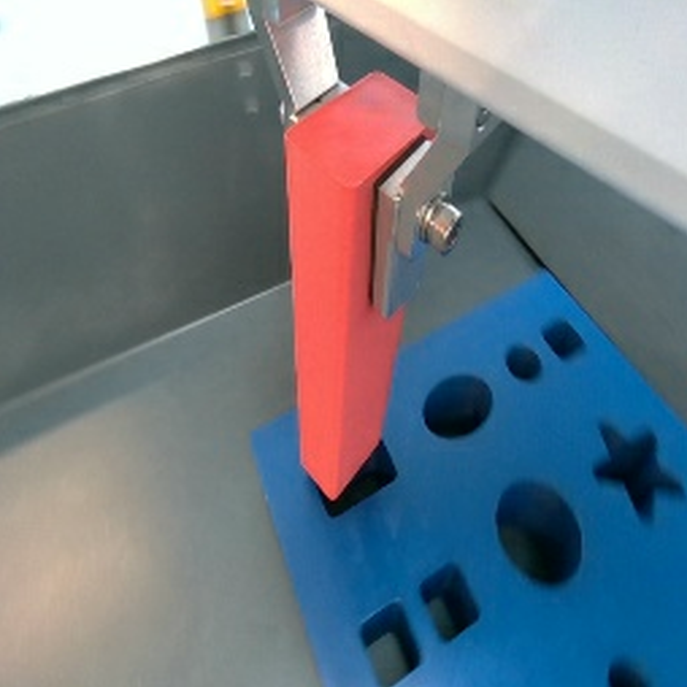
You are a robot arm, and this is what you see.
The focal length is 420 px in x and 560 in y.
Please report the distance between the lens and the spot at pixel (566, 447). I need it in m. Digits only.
0.238

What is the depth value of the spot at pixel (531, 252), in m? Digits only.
0.389

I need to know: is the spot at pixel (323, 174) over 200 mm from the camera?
No.

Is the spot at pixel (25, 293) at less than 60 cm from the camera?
Yes.

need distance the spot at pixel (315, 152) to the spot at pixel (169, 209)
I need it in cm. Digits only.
24.0

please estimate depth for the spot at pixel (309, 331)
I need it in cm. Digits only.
15.0

